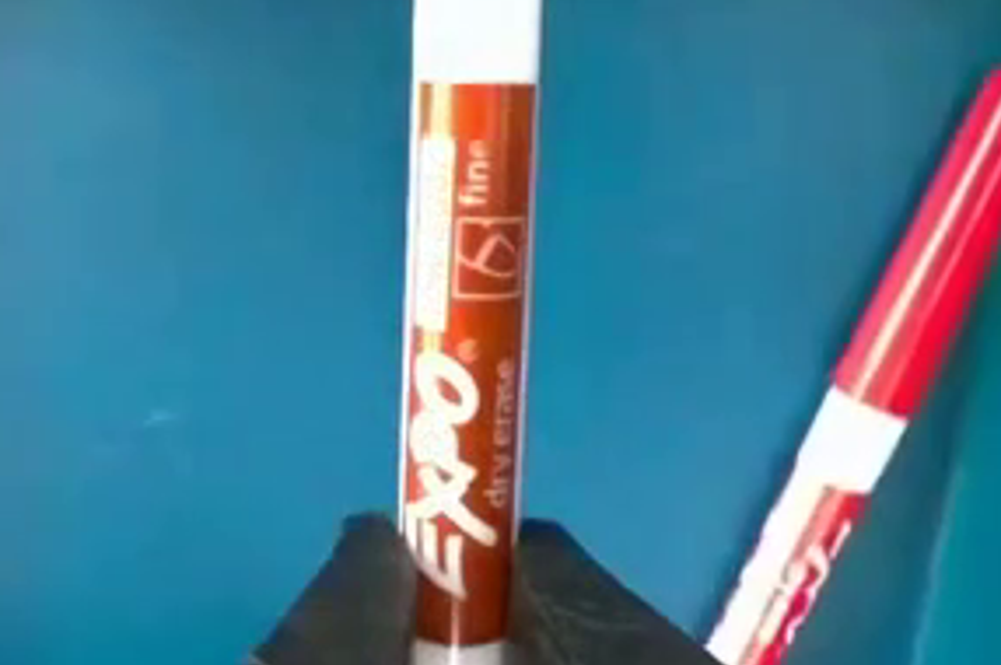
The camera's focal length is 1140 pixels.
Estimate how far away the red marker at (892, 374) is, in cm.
15.2
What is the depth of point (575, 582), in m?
0.09
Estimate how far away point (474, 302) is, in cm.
8.7
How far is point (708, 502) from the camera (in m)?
0.17
